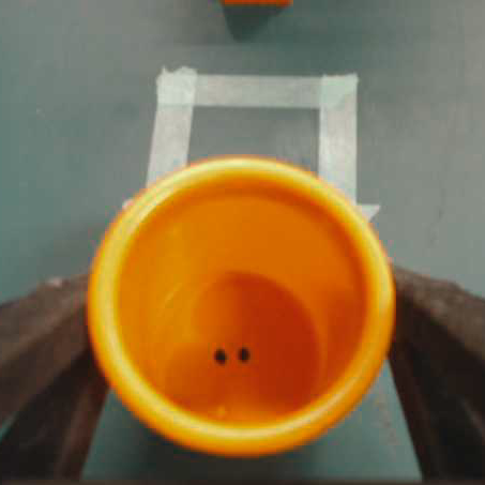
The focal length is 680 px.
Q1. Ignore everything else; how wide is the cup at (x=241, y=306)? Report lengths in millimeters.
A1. That'd be about 54 mm.

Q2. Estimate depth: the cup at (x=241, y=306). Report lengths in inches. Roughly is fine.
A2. I'd say 6 in.

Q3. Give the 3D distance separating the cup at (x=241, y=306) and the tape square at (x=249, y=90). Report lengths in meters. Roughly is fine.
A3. 0.08 m

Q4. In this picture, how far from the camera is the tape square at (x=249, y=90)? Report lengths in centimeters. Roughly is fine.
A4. I'd estimate 21 cm.

